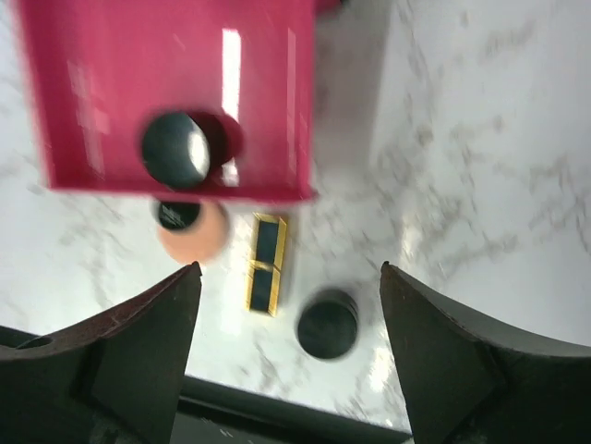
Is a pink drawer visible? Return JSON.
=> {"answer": true}
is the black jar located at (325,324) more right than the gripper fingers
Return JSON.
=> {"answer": true}
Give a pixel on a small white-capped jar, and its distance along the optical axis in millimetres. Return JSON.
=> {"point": null, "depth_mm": null}
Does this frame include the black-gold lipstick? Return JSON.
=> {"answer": true}
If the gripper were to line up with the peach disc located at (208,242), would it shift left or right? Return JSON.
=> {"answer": "left"}
